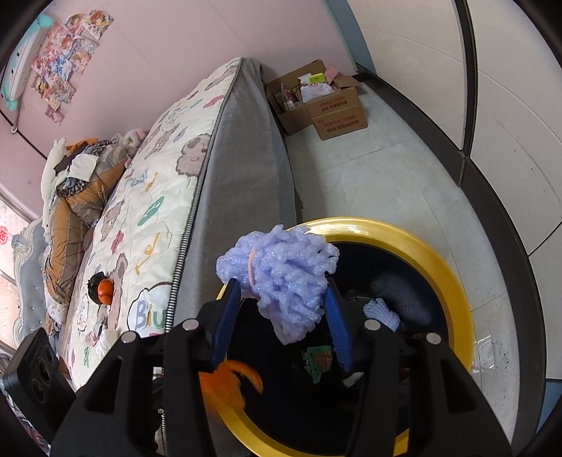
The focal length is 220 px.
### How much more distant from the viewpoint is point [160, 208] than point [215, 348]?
328mm

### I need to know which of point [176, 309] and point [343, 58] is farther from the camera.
Point [343, 58]

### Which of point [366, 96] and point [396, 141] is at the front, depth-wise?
Point [396, 141]

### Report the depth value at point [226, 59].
1104mm

